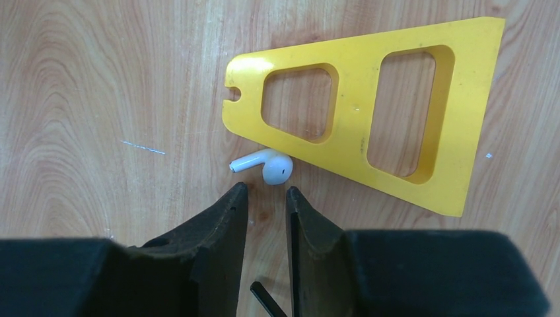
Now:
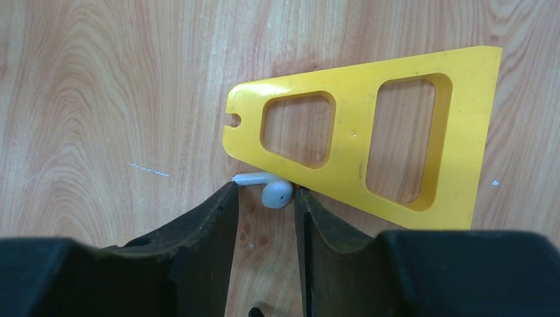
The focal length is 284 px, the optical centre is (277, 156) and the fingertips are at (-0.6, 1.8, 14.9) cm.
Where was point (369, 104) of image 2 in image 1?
[372, 77]
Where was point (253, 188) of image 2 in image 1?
[253, 167]
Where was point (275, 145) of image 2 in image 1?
[274, 120]
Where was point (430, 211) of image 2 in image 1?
[428, 183]
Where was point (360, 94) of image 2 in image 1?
[364, 66]
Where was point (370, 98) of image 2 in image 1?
[373, 71]
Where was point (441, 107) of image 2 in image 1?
[441, 80]
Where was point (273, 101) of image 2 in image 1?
[273, 74]
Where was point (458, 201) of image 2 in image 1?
[455, 173]
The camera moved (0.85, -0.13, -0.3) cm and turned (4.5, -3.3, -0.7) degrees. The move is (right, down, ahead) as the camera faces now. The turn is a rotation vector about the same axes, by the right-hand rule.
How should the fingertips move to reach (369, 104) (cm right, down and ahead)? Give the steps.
In image 1: (372, 77)
Lens distortion: small
With the camera's turn undone = (372, 77) rotated by (-4.5, 3.3, 0.7) degrees = (389, 100)
Parallax in x = 389 - 369 = 20 px
Pixels from centre = 389 - 277 = 112 px
Depth = (focal length * move right - pixels from centre * move ahead) / parallax = (284 * 0.85 - 112 * (-0.3)) / 20 = (241.4 - (-33.6)) / 20 = 275 / 20 = 13.8 cm
Right of the camera = (x - centre x) * depth / focal length = (369 - 277) * 13.8 / 284 = 4.5 cm
Down from the camera = (y - centre y) * depth / focal length = (104 - 156) * 13.8 / 284 = -2.5 cm
From the fingertips = (right, down, depth) - fingertips = (4.5, -2.5, 13.8) - (-0.6, 1.8, 14.9) = (5.1, -4.3, -1.1) cm
Between the fingers? no
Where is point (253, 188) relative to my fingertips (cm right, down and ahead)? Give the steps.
In image 1: (253, 167)
Lens distortion: small
With the camera's turn undone = (253, 167) rotated by (-4.5, 3.3, 0.7) degrees = (269, 189)
Parallax in x = 269 - 253 = 16 px
Pixels from centre = 269 - 277 = -8 px
Depth = (focal length * move right - pixels from centre * move ahead) / parallax = (284 * 0.85 - (-8) * (-0.3)) / 16 = (241.4 - 2.4) / 16 = 239 / 16 = 14.9 cm
Right of the camera = (x - centre x) * depth / focal length = (253 - 277) * 14.9 / 284 = -1.3 cm
Down from the camera = (y - centre y) * depth / focal length = (188 - 156) * 14.9 / 284 = 1.7 cm
From the fingertips = (right, down, depth) - fingertips = (-1.3, 1.7, 14.9) - (-0.6, 1.8, 14.9) = (-0.7, -0.1, 0.0) cm
Between the fingers? yes
